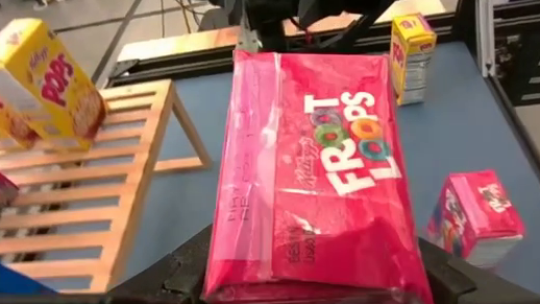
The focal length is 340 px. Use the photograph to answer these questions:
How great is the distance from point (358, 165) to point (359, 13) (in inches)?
10.18

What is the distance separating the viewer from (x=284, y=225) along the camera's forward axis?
0.221ft

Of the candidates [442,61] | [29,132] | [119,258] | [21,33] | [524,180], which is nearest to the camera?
[119,258]

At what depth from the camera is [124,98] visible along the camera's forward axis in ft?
1.45

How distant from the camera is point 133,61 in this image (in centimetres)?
78.4

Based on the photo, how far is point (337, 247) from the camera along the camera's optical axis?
0.212 feet

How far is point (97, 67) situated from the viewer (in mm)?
2486

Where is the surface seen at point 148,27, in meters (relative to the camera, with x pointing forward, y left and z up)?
(2.718, 0.967, 0.986)

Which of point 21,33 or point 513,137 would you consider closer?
point 21,33

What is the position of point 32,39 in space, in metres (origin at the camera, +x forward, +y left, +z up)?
(0.325, 0.228, 0.108)

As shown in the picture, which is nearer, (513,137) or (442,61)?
(513,137)

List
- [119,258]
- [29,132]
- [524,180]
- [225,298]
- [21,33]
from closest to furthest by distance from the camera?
[225,298] → [119,258] → [21,33] → [29,132] → [524,180]

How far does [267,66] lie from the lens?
9.6 centimetres

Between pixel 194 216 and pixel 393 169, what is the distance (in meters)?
0.46

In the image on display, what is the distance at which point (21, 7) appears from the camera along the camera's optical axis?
345.3cm

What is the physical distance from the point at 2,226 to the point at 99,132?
137 millimetres

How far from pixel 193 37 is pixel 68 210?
57.7 centimetres

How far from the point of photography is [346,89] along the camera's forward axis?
9.0cm

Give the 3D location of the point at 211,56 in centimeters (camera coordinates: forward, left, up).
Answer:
(74.2, 12.8, 20.5)

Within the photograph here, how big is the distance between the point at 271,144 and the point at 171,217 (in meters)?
0.47

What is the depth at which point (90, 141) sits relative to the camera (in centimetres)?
38.8

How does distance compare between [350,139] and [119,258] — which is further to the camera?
[119,258]

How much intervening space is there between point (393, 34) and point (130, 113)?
405 mm
